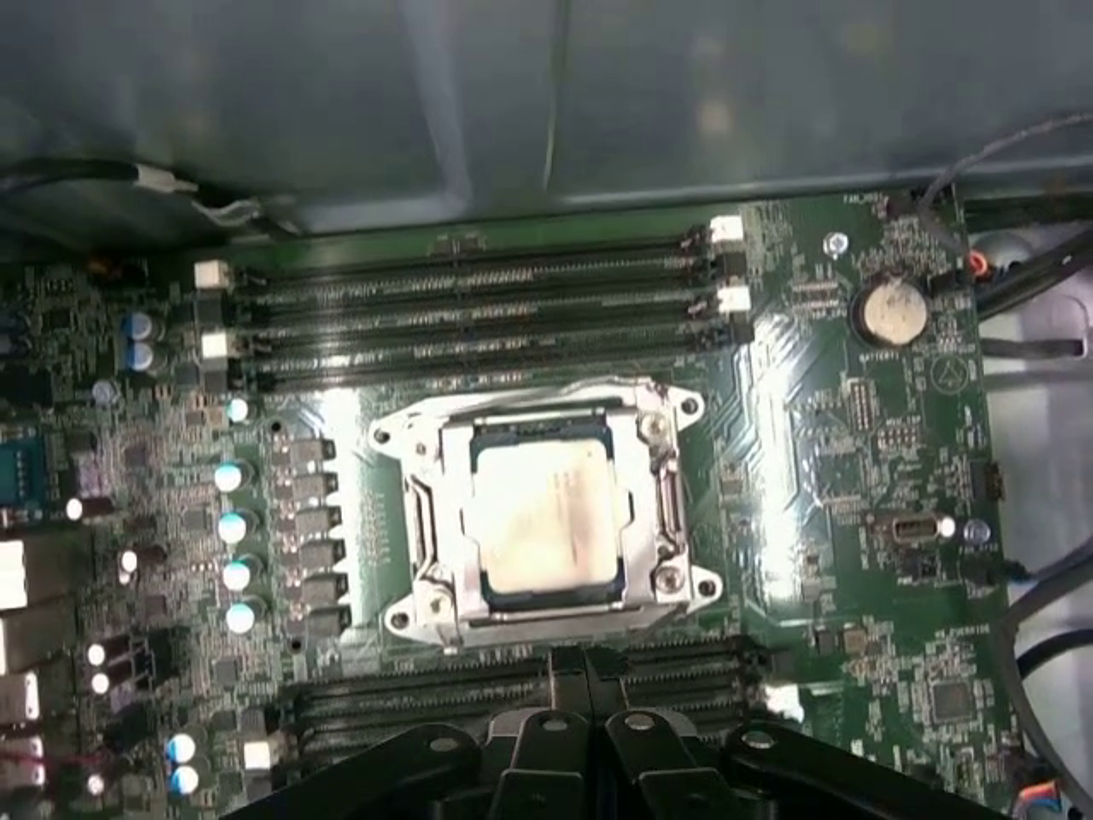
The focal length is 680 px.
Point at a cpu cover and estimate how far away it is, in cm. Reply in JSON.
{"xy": [448, 448], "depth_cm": 20.1}
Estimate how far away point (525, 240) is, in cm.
20.9
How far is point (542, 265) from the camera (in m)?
0.207
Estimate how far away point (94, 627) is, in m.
0.201
